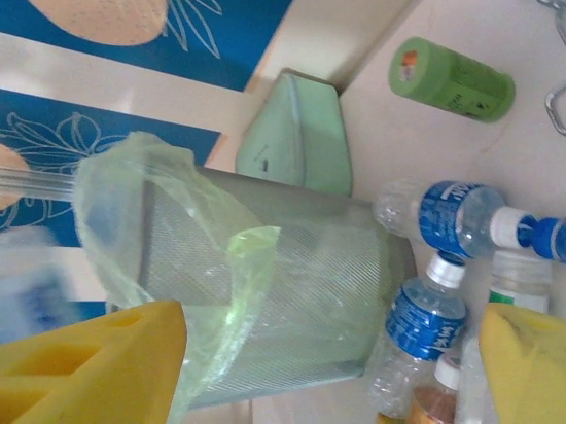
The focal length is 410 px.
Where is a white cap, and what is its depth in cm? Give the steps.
Position in the image: (445, 270)
Opposite edges: (430, 261), (462, 277)
Span in pixels = sqrt((462 - 430)^2 + (277 - 261)^2) = 36 px
Physical span: about 3.0 cm
Depth = focal length * physical span / span in pixels = 410 * 3.0 / 36 = 34.2 cm
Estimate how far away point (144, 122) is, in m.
0.721
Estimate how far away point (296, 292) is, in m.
0.355
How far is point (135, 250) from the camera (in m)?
0.285
